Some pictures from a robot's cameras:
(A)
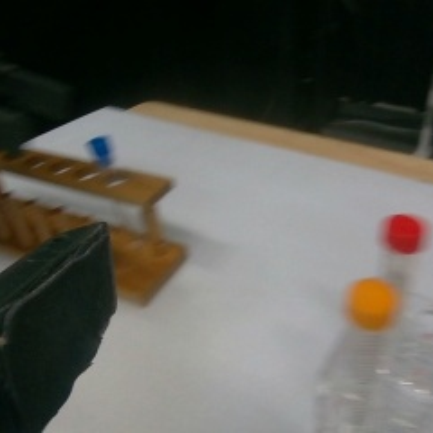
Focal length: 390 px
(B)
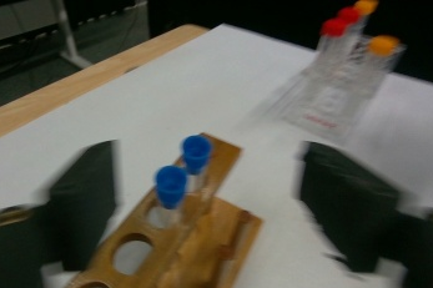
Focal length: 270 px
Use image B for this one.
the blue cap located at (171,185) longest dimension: 2 cm
